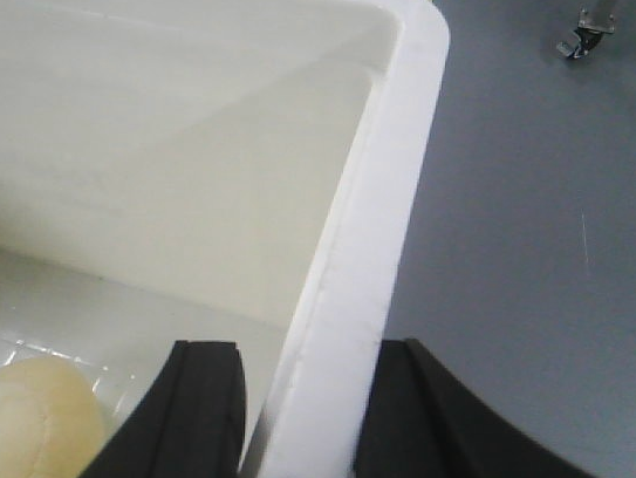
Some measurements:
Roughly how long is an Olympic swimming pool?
50 metres
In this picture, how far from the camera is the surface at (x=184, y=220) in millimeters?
The camera is separated from the surface at (x=184, y=220) by 275 mm.
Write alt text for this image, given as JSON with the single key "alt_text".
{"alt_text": "Close-up of black gripper fingers straddling the rim of an off-white container, with a rounded yellowish object inside and a grey surface beyond."}
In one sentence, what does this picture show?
A pair of black gripper fingers is positioned on either side of the rim of a pale, off-white container above a plain grey surface.
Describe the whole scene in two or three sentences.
A pale, off-white container fills the left side of the view, its thick rim running diagonally between two black gripper fingers. A rounded, yellowish object is partly visible inside at the lower left. To the right is a plain grey surface, with a small dark and metallic piece of hardware near the top corner.
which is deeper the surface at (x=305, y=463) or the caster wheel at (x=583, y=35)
Depth comparison of the surface at (x=305, y=463) and the caster wheel at (x=583, y=35): the farther is the caster wheel at (x=583, y=35).
